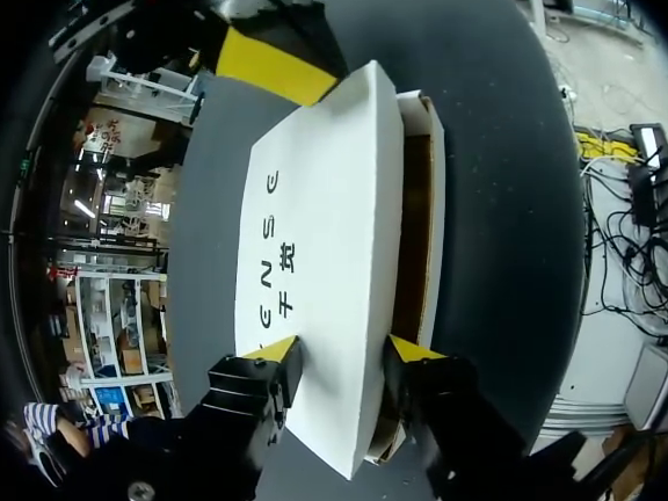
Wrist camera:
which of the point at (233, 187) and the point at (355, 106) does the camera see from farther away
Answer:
point at (233, 187)
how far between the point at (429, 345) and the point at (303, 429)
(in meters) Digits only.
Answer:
0.092
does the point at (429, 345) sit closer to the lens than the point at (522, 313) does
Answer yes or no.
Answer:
No.
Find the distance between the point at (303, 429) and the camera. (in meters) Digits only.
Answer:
0.118
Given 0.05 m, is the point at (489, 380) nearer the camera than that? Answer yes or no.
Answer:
No.
